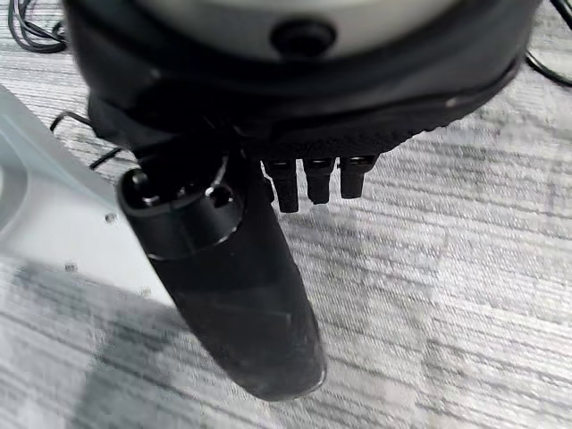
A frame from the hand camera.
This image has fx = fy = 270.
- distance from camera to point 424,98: 5.0 centimetres.
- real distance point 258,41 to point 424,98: 3.1 centimetres.
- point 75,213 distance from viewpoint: 13.2 centimetres.
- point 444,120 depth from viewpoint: 6.3 centimetres.
